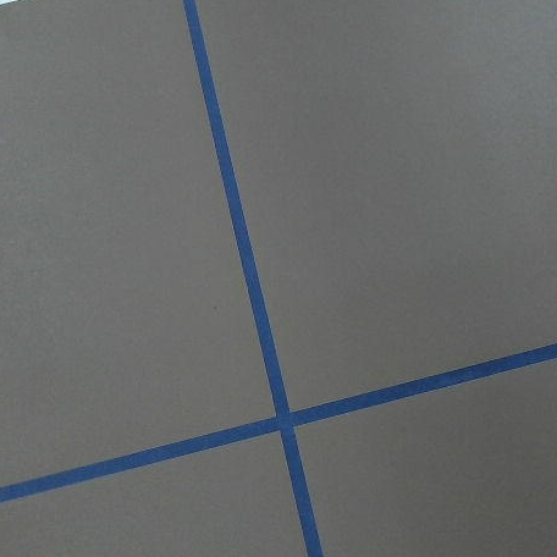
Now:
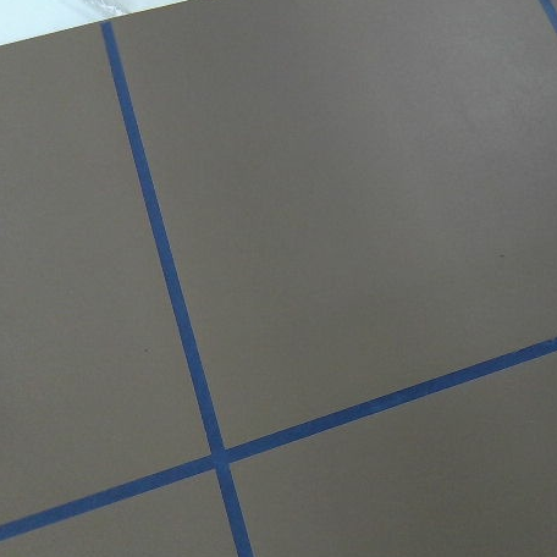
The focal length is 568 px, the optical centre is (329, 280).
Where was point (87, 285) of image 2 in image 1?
[158, 238]
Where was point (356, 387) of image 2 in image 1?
[426, 359]
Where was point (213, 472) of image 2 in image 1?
[278, 433]
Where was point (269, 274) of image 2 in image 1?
[341, 237]
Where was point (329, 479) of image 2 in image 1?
[394, 450]
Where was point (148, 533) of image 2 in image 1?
[212, 489]
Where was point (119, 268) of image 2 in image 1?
[190, 223]
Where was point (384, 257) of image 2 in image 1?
[462, 226]
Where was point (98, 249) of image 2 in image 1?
[169, 203]
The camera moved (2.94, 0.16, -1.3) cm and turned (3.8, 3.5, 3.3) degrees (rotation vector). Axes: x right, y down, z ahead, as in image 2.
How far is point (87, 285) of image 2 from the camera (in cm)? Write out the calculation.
Same point in image 1: (158, 238)
Lens distortion: small
Corrected for the turn = (158, 238) rotated by (-3.8, -3.5, -3.3) degrees = (119, 286)
Shift in x = 119 − 87 = 32 px
Pixels from centre = 119 − 329 = -210 px
Depth = (focal length × move right − pixels from centre × move ahead) ÷ shift = (568 × 2.94 − (-210) × (-1.3)) ÷ 32 = (1669.92 − 273) ÷ 32 = 1396.92 ÷ 32 = 43.7 cm
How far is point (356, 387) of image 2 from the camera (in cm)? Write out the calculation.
Same point in image 1: (426, 359)
Lens distortion: small
Corrected for the turn = (426, 359) rotated by (-3.8, -3.5, -3.3) degrees = (397, 392)
Shift in x = 397 − 356 = 41 px
Pixels from centre = 397 − 329 = 68 px
Depth = (focal length × move right − pixels from centre × move ahead) ÷ shift = (568 × 2.94 − 68 × (-1.3)) ÷ 41 = (1669.92 − (-88.4)) ÷ 41 = 1758.32 ÷ 41 = 42.9 cm
